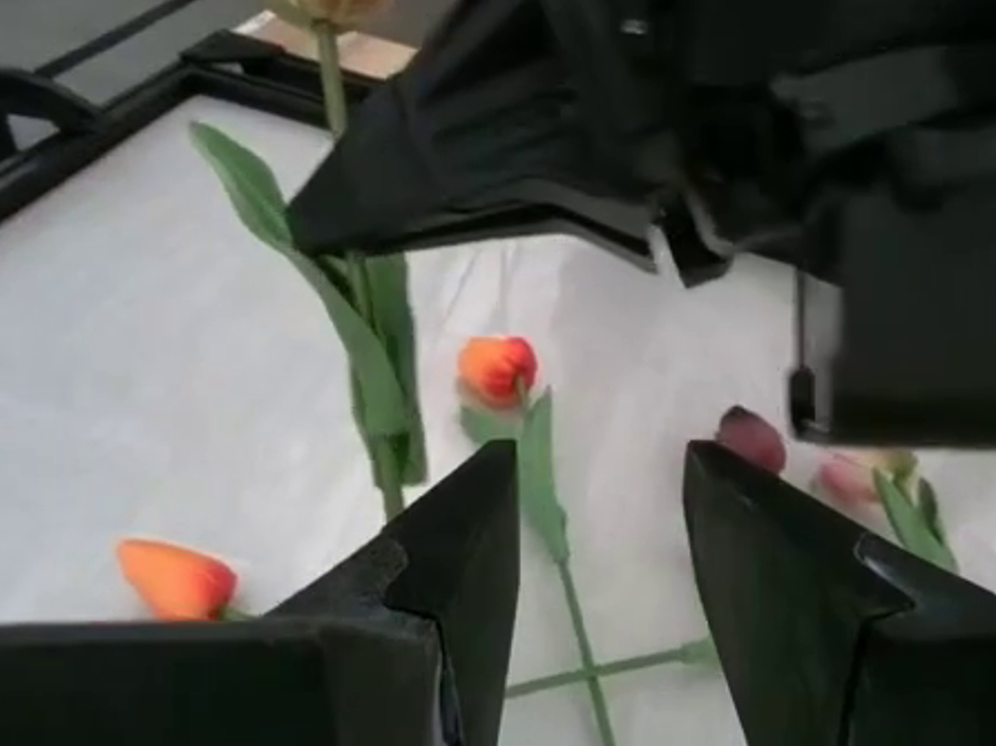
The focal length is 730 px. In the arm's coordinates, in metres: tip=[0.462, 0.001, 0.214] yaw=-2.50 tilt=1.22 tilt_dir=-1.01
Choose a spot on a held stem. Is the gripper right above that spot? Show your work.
Held stem: at (362, 345)
Where the gripper would land: below the image
Offset right in the image ≈ -0.044 m
Offset up in the image ≈ 0.048 m
Image right, in the arm's axes = (cos(yaw), sin(yaw)) = (cos(-2.50), sin(-2.50)) = (-0.801, -0.598)
Image up, in the arm's axes = (-sin(yaw), cos(yaw)) = (0.598, -0.801)
Move = offset right * image right + offset up * image up = -0.044 * (-0.801, -0.598) + 0.048 * (0.598, -0.801) = (0.064, -0.012) m
Goal = tip + move = (0.462, 0.001) + (0.064, -0.012) = (0.526, -0.011) m
Distance to move = sqrt(0.064^2 + (-0.012)^2) = 0.065 m
Lined up (within 0.02 m)? 0.065 >= 0.02, so no
